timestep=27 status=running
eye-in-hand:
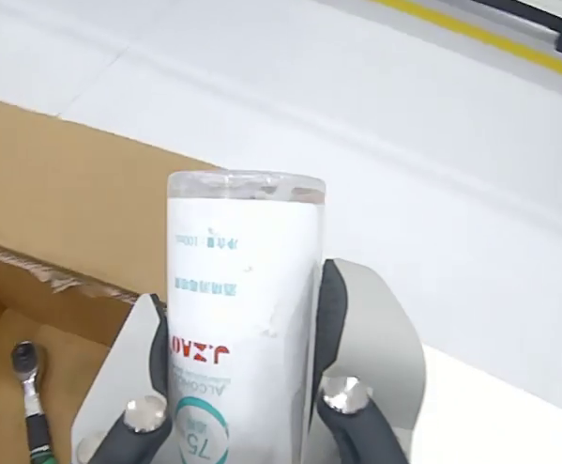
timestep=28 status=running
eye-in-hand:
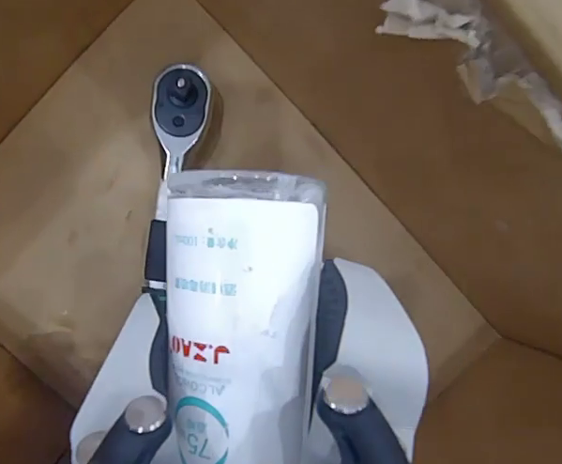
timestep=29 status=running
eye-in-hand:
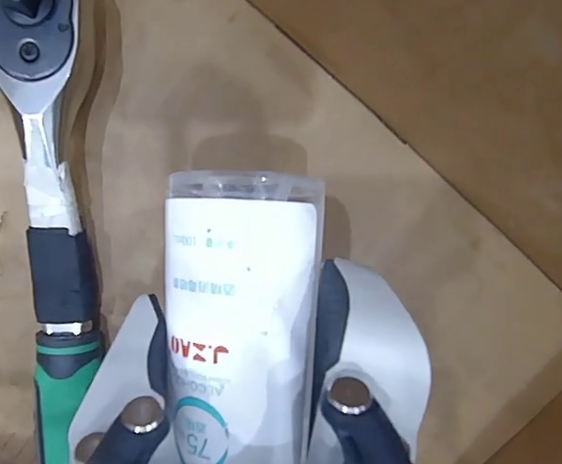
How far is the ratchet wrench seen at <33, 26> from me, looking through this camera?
0.14 m.
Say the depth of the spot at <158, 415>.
0.08 m.
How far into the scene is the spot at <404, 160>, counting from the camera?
0.18 m.
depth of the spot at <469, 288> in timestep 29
0.19 m.
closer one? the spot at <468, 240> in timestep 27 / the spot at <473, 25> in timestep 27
The spot at <468, 240> in timestep 27.
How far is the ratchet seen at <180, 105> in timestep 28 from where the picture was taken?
0.24 m.
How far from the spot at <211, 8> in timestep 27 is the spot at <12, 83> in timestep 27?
0.80 m.
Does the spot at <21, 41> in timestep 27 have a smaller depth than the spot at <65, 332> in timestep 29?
Nope.
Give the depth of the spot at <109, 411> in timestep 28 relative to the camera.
0.09 m.
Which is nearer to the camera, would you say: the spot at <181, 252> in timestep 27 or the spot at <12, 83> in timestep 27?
The spot at <181, 252> in timestep 27.
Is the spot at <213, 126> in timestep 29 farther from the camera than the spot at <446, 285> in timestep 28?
Nope.
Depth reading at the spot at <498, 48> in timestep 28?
0.12 m.
